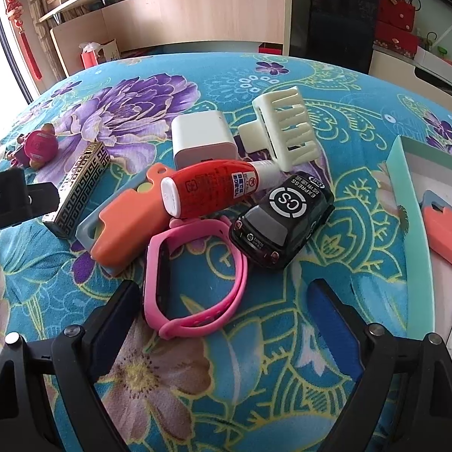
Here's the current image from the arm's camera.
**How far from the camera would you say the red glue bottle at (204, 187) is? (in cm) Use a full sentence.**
The red glue bottle at (204, 187) appears at a camera distance of 11.5 cm.

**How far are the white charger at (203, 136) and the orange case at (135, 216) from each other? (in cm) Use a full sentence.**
The direct distance between the white charger at (203, 136) and the orange case at (135, 216) works out to 7.0 cm.

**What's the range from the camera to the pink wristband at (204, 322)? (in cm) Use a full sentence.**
Looking through the camera, the pink wristband at (204, 322) is about 9.5 cm away.

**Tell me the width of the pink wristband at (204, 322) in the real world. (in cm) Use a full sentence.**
The width across the pink wristband at (204, 322) works out to 4.7 cm.

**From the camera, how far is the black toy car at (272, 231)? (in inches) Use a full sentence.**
The black toy car at (272, 231) is at a depth of 3.8 in.

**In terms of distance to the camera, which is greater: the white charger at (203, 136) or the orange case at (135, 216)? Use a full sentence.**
Out of the white charger at (203, 136) and the orange case at (135, 216), the one further from the camera is the white charger.

